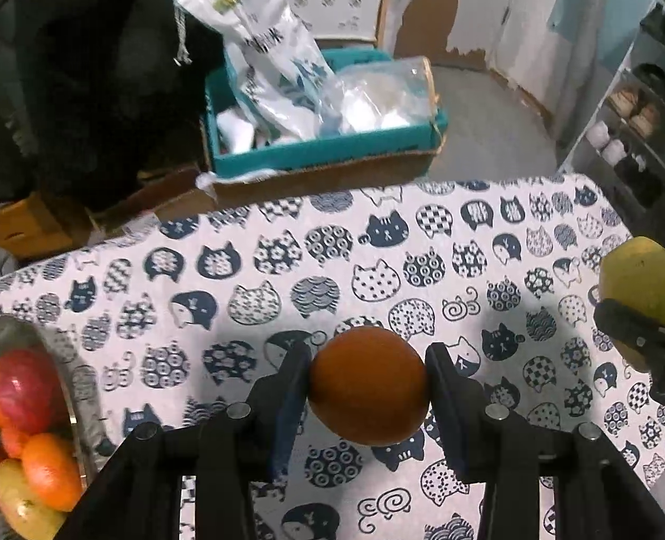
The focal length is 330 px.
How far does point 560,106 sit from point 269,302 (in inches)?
58.55

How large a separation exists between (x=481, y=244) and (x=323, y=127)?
282 millimetres

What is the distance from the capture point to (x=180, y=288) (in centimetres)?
24.4

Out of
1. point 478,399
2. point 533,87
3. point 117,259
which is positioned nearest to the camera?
point 478,399

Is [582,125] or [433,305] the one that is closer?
[433,305]

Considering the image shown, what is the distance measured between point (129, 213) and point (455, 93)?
135.2cm

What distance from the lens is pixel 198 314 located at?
0.787 ft

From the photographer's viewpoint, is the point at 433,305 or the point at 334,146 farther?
the point at 334,146

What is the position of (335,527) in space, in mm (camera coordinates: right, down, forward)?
(-4, 176, 171)

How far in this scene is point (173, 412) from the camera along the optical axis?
0.190 m

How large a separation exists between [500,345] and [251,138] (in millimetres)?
413

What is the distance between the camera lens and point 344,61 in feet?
1.765

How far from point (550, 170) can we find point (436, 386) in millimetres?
1280

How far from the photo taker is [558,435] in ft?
0.202

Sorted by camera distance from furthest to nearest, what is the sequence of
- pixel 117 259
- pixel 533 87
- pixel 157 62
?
pixel 533 87 → pixel 157 62 → pixel 117 259

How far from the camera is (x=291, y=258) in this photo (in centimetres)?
27.1

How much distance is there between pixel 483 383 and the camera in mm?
238

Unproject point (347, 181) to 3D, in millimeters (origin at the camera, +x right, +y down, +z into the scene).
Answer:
(21, -130, 465)

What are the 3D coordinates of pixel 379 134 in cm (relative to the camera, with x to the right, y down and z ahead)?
(6.1, -18.4, 40.9)

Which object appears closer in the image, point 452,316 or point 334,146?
point 452,316

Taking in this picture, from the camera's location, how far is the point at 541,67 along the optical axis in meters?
1.135

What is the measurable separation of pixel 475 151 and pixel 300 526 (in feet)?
3.735

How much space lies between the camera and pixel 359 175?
18.22 inches
